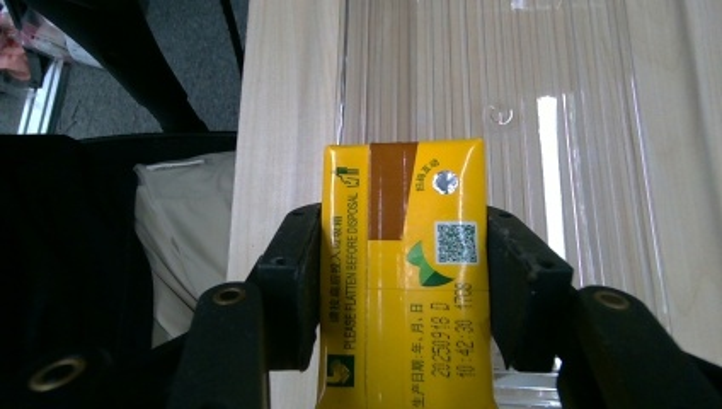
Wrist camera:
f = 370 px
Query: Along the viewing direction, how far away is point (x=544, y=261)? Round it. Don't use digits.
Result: Six centimetres
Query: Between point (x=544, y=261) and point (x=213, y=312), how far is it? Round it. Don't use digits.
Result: Six centimetres
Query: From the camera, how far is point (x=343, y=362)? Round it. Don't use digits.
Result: Seven centimetres
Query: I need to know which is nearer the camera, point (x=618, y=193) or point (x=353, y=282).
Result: Point (x=353, y=282)
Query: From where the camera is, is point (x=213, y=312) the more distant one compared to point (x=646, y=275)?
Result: No
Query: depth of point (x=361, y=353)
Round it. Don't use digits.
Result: Seven centimetres
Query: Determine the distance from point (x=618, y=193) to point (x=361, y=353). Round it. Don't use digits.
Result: Nineteen centimetres
